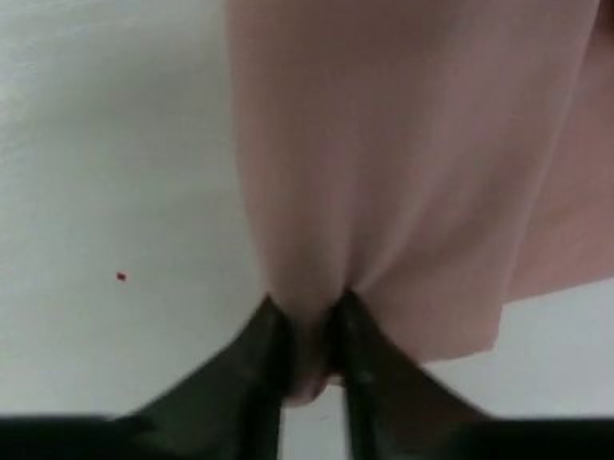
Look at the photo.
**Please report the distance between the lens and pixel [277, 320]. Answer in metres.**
0.126 m

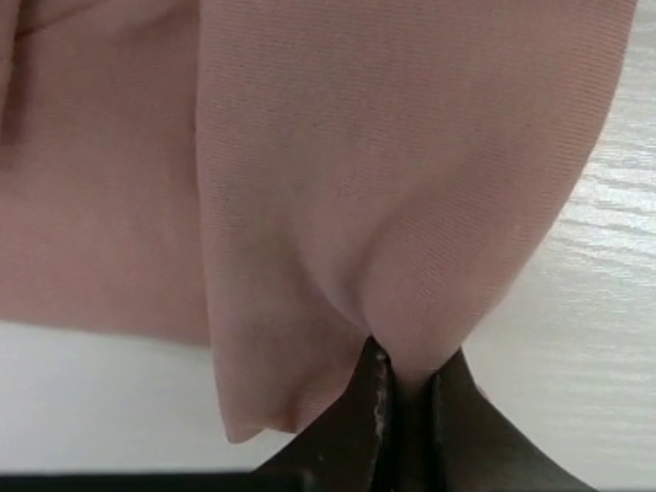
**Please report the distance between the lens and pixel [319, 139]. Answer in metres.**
0.140 m

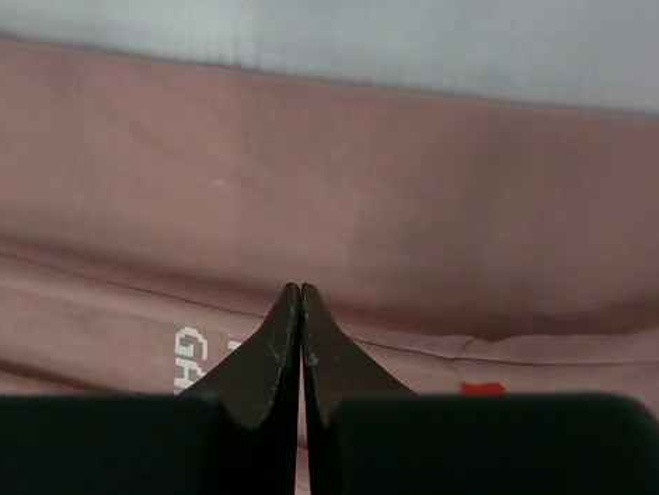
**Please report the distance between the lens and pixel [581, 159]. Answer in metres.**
0.159 m

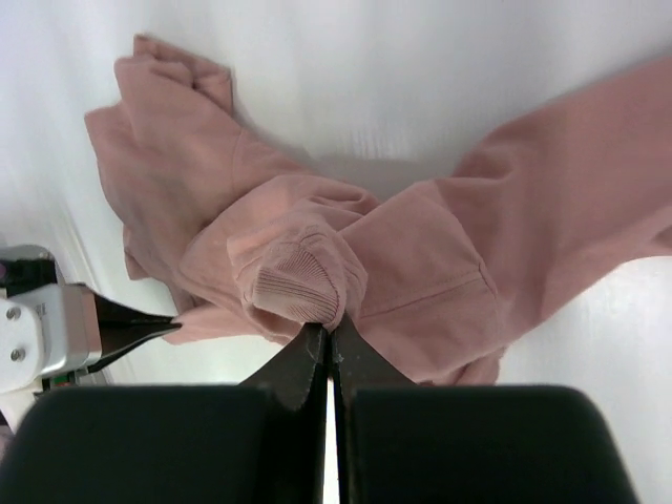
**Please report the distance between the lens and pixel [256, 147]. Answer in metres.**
0.297 m

